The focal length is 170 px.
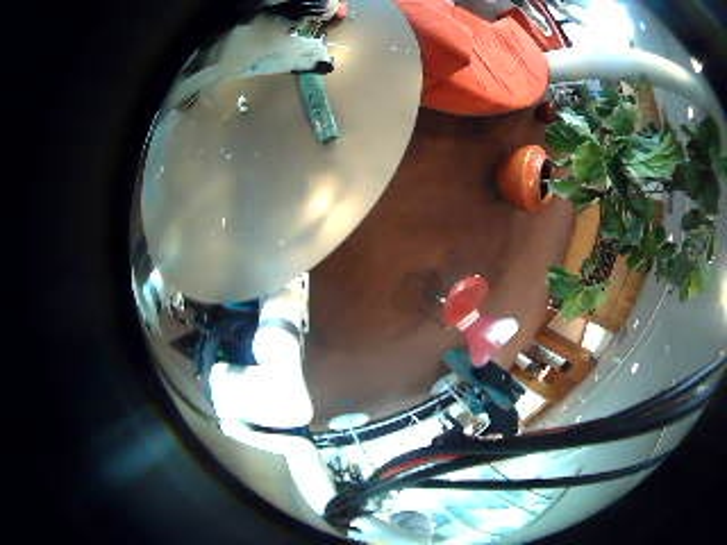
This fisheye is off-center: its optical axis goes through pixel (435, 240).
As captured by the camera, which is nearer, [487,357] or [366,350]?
[487,357]

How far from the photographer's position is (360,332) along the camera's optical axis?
4.109ft

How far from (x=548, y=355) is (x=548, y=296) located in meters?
2.959

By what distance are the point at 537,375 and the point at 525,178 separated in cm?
732.9

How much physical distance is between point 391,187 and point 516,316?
11.707 feet

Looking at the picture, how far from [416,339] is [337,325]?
87.6cm

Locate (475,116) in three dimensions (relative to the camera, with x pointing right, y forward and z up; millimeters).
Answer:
(357, 1317, 1122)

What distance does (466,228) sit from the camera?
5.333 feet

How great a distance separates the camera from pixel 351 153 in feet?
0.964

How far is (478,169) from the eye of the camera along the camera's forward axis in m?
1.495

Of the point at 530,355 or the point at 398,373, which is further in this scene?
the point at 530,355

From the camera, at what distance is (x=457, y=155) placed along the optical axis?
133.2cm

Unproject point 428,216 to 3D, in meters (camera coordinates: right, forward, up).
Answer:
(-0.067, 1.340, 0.186)

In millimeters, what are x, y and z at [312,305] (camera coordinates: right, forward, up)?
(-869, 978, -456)

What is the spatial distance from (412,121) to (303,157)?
248 mm

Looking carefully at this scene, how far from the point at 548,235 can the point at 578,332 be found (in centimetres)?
537.0

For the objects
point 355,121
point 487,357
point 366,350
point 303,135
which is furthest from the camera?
point 366,350

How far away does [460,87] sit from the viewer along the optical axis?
2.503ft

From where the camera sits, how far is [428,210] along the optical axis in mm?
1322

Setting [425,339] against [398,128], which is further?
[425,339]

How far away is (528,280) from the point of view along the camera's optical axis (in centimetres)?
299.5

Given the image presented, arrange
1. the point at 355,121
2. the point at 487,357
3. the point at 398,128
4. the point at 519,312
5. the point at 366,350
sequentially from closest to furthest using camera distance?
1. the point at 355,121
2. the point at 398,128
3. the point at 487,357
4. the point at 366,350
5. the point at 519,312

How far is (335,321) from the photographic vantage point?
110.3 cm
